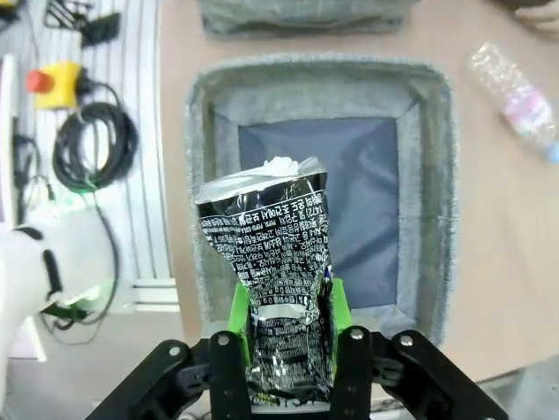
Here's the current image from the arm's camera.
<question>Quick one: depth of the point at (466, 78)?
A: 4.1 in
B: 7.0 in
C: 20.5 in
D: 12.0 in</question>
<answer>D</answer>
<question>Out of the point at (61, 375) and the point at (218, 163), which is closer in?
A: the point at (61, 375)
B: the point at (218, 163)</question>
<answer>B</answer>
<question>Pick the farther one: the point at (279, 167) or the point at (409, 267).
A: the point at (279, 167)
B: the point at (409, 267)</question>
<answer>B</answer>
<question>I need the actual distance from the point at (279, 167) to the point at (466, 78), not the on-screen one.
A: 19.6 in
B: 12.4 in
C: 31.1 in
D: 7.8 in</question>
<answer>B</answer>
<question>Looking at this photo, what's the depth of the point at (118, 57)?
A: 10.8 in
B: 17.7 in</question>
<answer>B</answer>
